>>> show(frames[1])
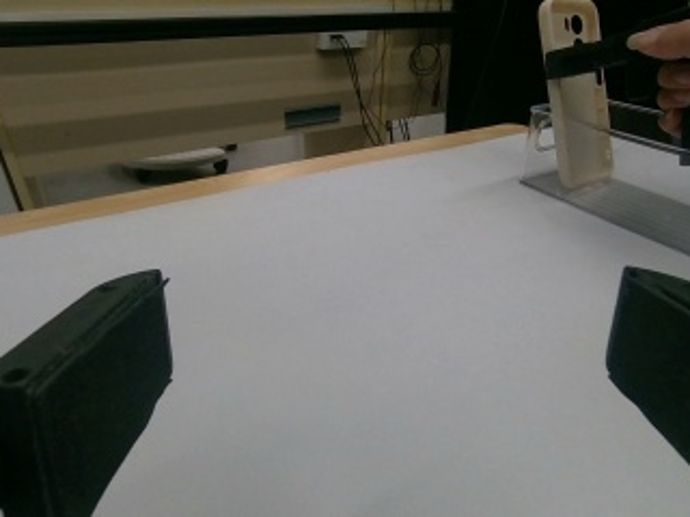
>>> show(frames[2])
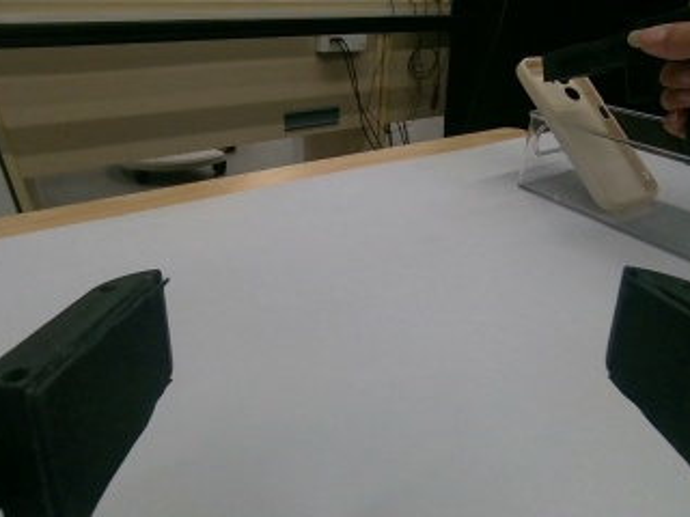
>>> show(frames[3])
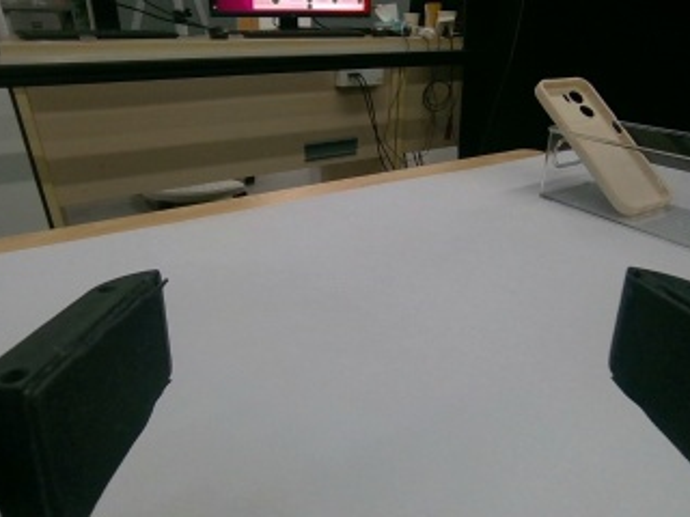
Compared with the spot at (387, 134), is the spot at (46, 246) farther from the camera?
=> No.
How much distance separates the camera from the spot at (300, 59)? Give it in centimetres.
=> Roughly 115.5 centimeters.
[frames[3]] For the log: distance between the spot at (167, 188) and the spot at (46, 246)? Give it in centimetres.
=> Roughly 112.2 centimeters.
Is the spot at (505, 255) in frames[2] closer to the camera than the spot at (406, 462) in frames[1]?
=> No.
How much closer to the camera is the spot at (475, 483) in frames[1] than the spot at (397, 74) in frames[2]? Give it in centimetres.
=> 149.5 centimeters.
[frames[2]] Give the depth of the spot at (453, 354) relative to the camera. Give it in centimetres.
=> Roughly 25.6 centimeters.
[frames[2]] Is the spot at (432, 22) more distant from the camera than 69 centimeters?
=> Yes.
